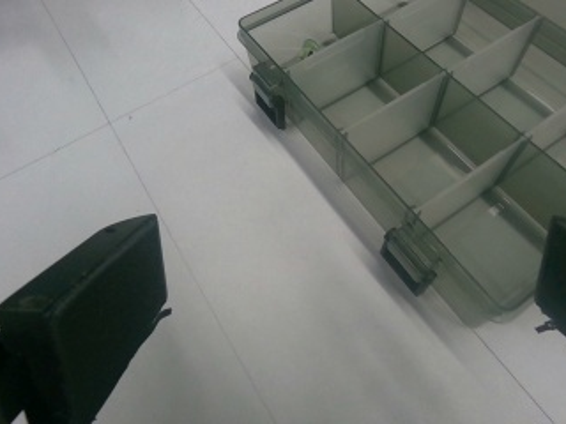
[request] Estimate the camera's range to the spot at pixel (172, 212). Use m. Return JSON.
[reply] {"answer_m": 0.211}
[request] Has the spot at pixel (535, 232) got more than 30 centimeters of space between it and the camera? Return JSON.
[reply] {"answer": false}
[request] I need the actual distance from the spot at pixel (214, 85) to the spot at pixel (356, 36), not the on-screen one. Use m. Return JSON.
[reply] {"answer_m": 0.098}
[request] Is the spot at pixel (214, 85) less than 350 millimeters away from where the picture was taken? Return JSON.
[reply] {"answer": true}
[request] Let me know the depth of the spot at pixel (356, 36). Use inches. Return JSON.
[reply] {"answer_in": 7.7}
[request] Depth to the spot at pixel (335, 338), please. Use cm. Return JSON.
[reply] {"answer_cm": 17.1}
